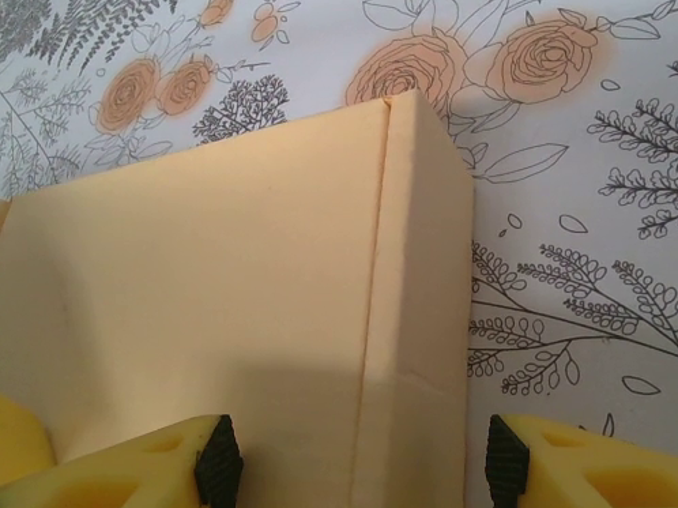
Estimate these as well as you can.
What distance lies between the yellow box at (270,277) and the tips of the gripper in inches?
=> 1.4 in
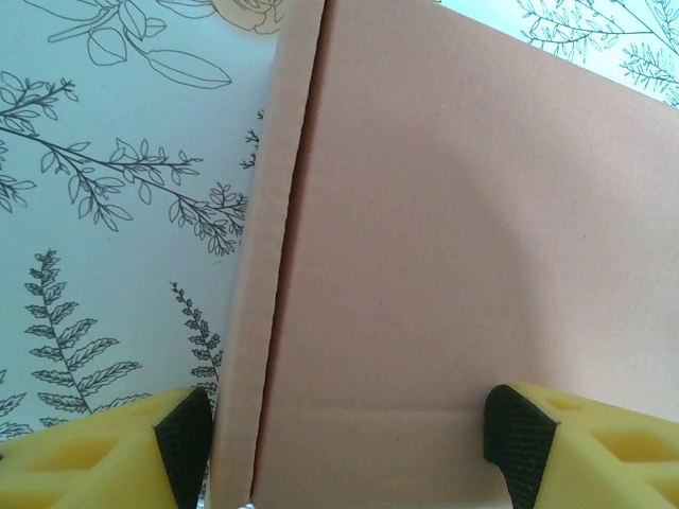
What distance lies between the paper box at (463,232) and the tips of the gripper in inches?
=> 1.8 in
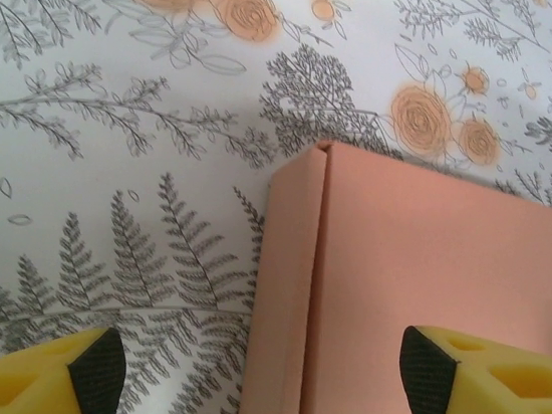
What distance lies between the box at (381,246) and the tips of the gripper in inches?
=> 2.3 in
